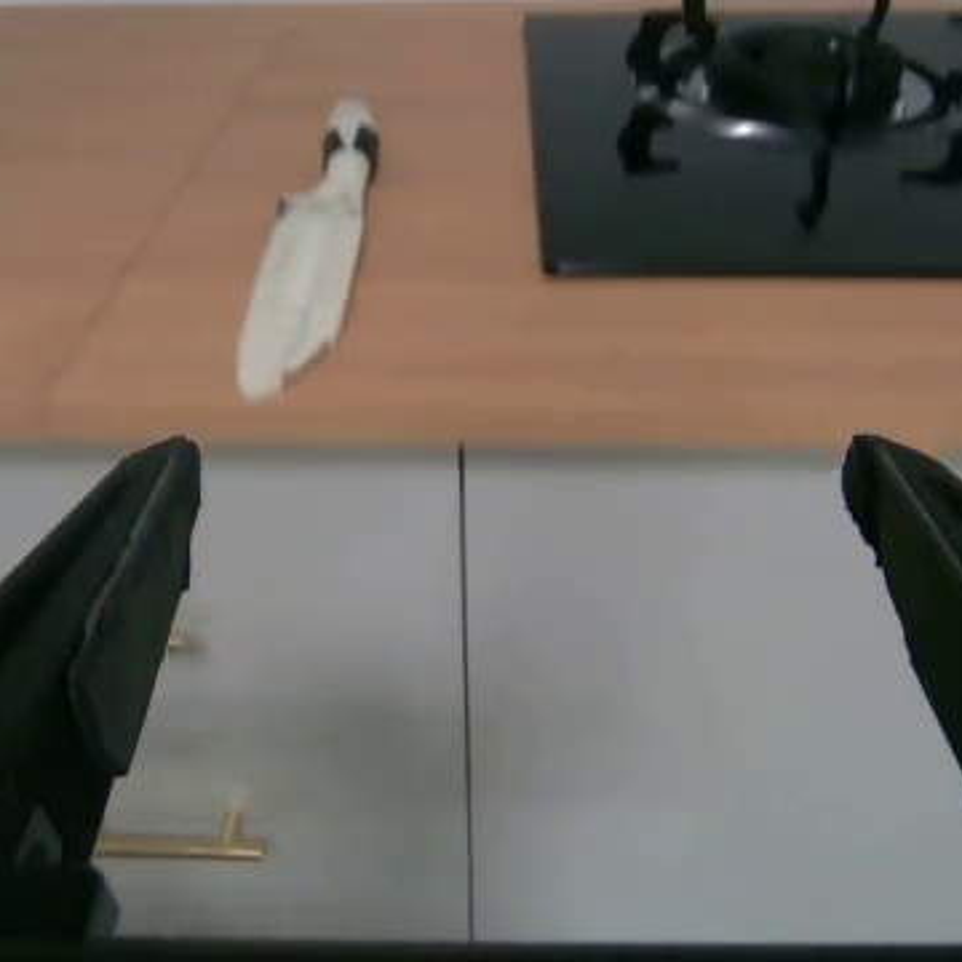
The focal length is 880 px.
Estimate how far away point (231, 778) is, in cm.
55.7
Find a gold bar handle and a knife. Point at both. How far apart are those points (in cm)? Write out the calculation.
Gold bar handle: at (233, 845), depth: about 57.4 cm
Knife: at (303, 279), depth: about 34.8 cm
Difference across the image: about 33.3 cm
Depth difference = 57.4 - 34.8 = 22.6 cm
Straight-line distance = sqrt(difference across the image^2 + depth difference^2) = sqrt(33.3^2 + 22.6^2) = 40.2 cm
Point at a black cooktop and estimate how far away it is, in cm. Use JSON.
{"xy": [933, 145], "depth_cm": 44.9}
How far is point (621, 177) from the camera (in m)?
0.422
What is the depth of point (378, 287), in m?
0.362
